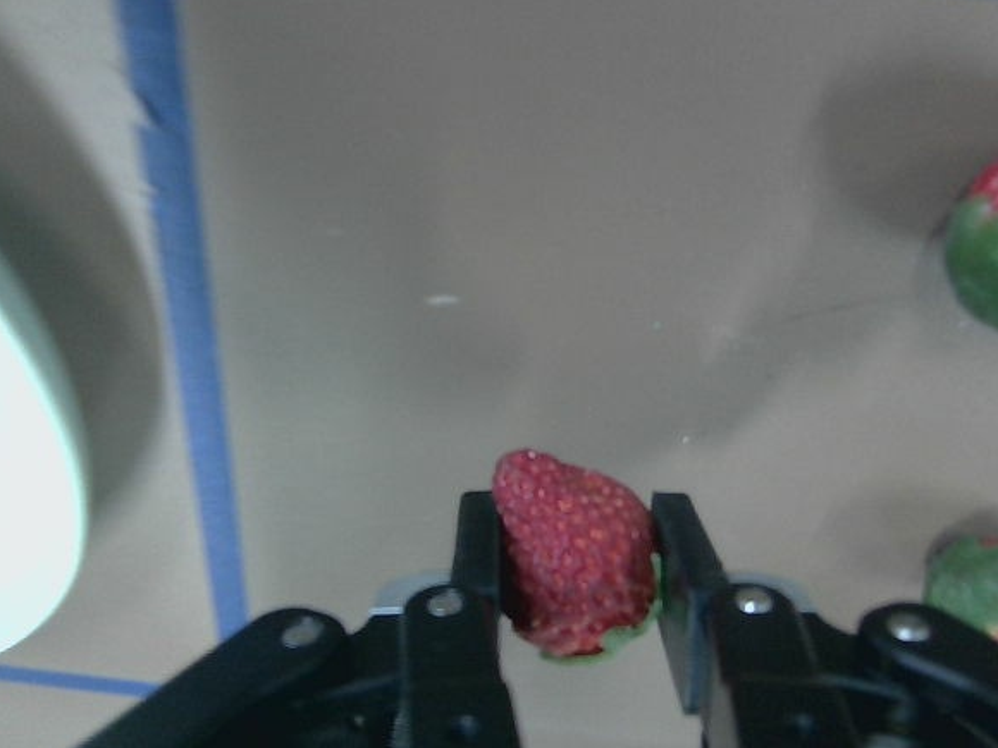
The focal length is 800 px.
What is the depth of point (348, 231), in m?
0.15
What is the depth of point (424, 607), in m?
0.11
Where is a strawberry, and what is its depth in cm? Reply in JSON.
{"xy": [577, 528], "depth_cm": 13.3}
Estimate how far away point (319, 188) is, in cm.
14.3
